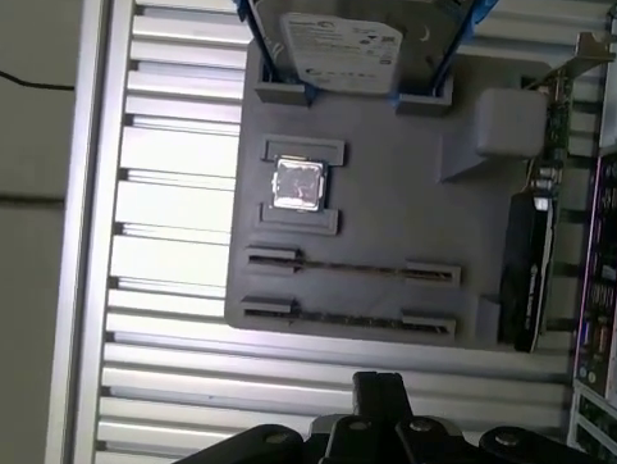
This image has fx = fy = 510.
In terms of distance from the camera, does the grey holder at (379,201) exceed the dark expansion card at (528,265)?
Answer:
Yes
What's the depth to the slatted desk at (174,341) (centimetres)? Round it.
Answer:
37 cm
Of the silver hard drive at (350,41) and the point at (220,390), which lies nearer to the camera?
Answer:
The silver hard drive at (350,41)
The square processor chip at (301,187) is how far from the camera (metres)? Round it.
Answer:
0.34 m
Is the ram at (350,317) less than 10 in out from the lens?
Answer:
No
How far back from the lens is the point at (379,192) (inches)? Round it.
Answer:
14 in
